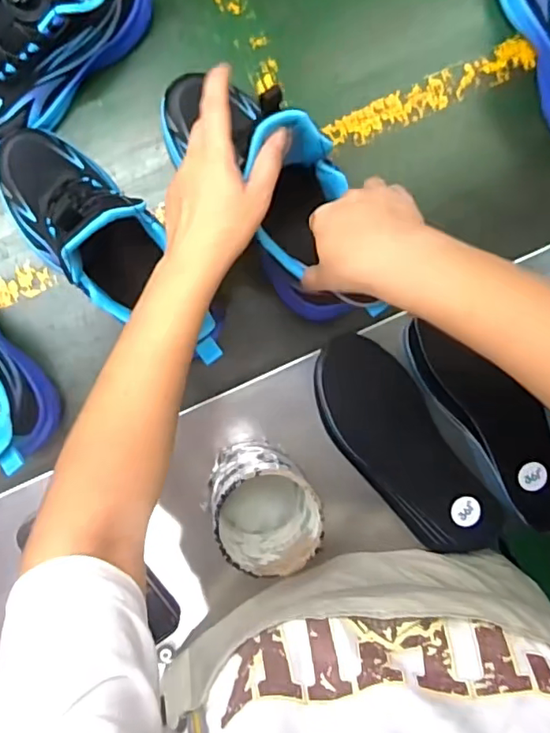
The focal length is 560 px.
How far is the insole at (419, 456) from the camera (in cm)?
51.5
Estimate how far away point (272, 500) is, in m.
0.438
